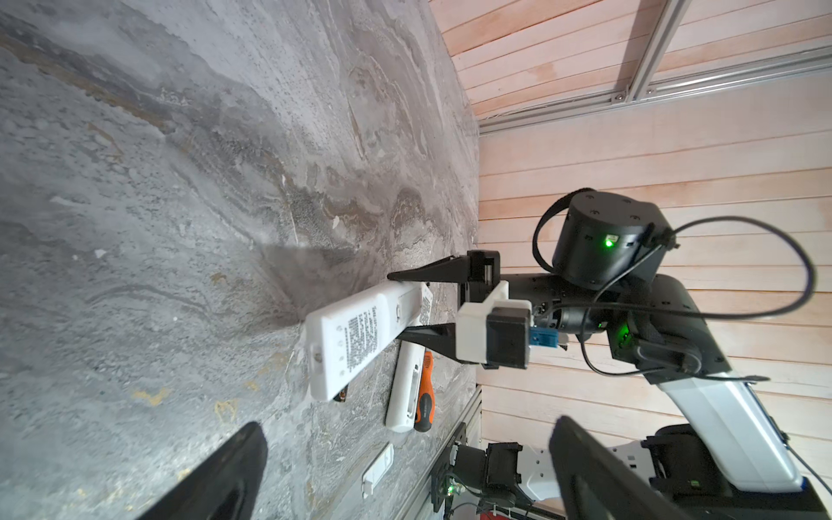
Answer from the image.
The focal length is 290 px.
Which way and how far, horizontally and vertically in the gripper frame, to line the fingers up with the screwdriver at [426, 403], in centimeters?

right 3.0 cm and down 24.9 cm

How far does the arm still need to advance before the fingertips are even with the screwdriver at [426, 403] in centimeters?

22.1 cm

